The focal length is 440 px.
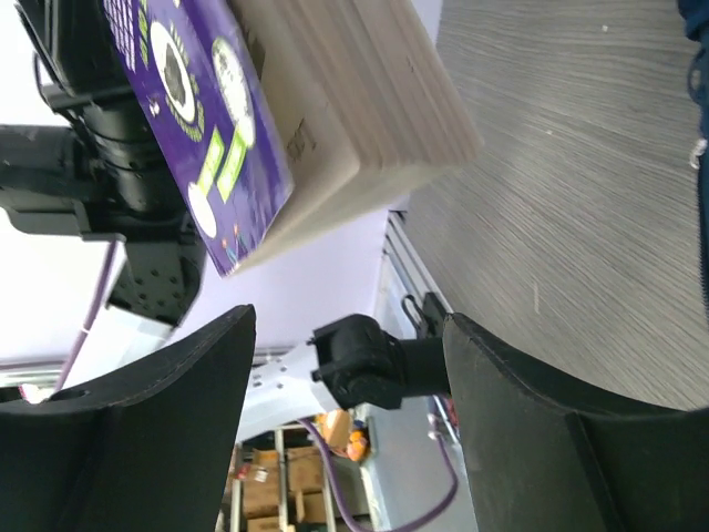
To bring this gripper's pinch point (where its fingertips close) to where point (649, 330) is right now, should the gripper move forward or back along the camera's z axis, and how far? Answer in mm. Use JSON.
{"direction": "forward", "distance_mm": 87}

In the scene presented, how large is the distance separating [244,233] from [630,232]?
22.5 centimetres

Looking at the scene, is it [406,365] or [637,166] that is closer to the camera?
[637,166]

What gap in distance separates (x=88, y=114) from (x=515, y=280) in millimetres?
322

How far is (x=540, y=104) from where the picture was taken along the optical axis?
0.33 metres

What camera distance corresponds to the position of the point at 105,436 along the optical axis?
0.198ft

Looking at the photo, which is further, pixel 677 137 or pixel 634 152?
pixel 634 152

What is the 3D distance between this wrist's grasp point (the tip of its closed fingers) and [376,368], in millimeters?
272

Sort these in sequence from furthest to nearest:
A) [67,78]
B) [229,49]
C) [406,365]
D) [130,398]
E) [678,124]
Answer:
1. [406,365]
2. [678,124]
3. [67,78]
4. [229,49]
5. [130,398]

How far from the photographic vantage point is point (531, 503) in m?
0.08

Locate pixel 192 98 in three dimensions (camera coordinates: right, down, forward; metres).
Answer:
(-0.047, -0.048, 0.125)

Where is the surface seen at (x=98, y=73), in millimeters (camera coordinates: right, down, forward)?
(-116, -86, 192)

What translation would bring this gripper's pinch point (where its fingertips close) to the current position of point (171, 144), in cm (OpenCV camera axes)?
(-6.8, -6.4, 1.6)

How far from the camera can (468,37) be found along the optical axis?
443mm

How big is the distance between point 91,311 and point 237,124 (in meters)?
0.30

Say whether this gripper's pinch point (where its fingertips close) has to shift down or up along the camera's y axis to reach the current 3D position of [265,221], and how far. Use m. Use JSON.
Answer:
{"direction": "up", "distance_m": 0.030}

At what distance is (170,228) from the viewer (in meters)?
0.30

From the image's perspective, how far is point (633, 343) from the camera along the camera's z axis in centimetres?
24.8

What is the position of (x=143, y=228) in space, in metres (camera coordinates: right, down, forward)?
(-0.149, -0.026, 0.302)

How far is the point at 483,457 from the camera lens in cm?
10.3

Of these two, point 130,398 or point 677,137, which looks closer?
point 130,398

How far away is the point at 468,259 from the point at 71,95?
1.178 ft

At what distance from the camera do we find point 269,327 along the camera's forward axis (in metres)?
0.77

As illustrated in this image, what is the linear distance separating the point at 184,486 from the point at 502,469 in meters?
0.07

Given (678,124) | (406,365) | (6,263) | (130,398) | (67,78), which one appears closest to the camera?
(130,398)

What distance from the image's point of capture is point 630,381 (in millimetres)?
249
